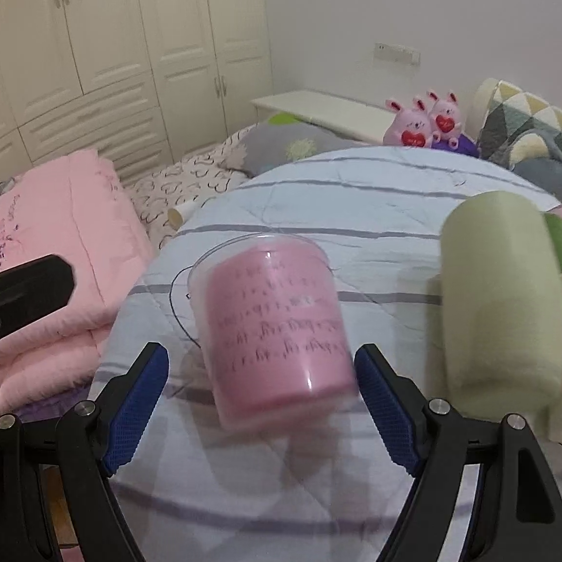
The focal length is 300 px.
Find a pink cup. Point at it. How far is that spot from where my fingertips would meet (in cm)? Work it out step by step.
Where the fingertips would meet: at (263, 353), depth ≈ 12.9 cm
Pink cup: at (274, 322), depth ≈ 10.4 cm
Ahead = object depth - fingertip depth = 10.4 - 12.9 = -2.5 cm
Right of the fingertips ≈ 0.3 cm
Down from the fingertips ≈ -1.8 cm
Distance = √(ahead² + right² + down²) = √((-2.5)² + 0.3² + (-1.8)²) = 3.1 cm
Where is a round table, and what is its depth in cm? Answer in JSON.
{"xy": [363, 190], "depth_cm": 25.8}
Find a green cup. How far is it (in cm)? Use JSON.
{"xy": [504, 301], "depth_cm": 9.8}
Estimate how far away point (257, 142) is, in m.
1.13
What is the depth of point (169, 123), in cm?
156.0
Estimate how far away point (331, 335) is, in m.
0.11
